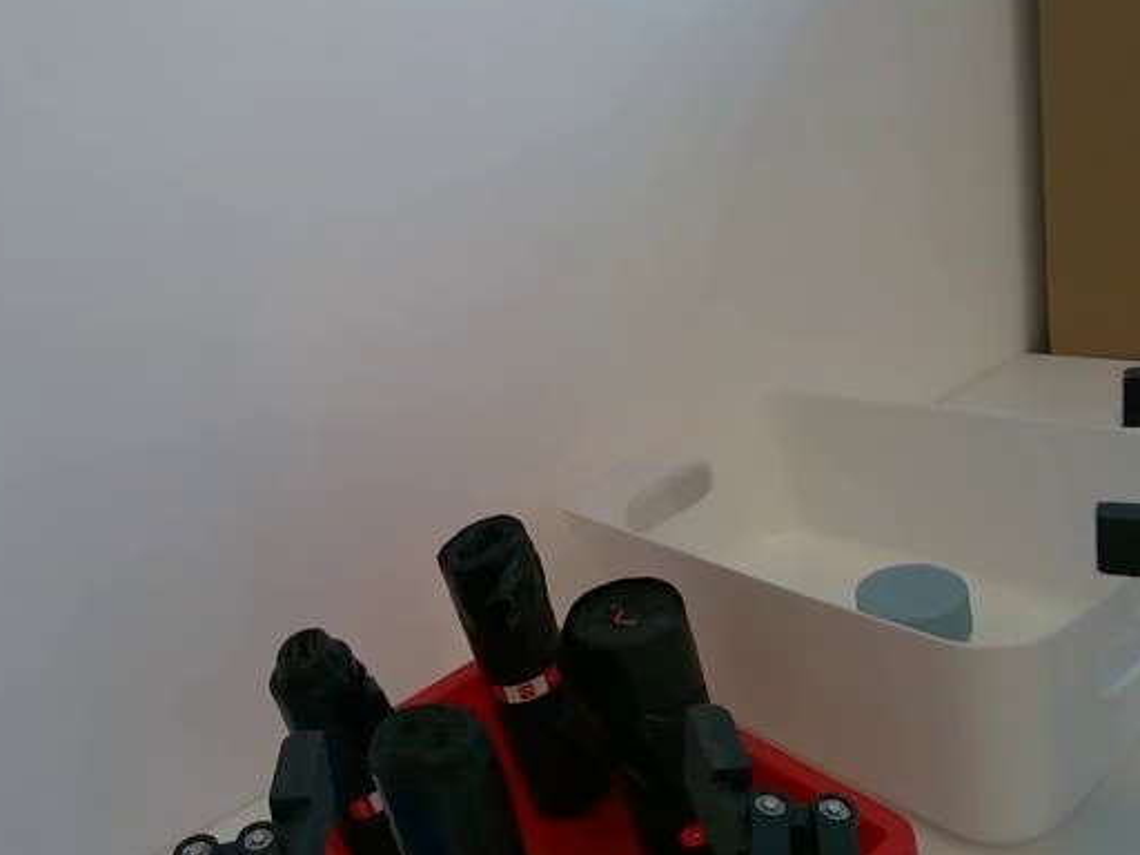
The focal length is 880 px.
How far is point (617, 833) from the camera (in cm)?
43.5
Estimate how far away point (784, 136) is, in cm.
65.2
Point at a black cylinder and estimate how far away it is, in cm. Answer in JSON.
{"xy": [435, 762], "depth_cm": 27.3}
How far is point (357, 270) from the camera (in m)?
0.513
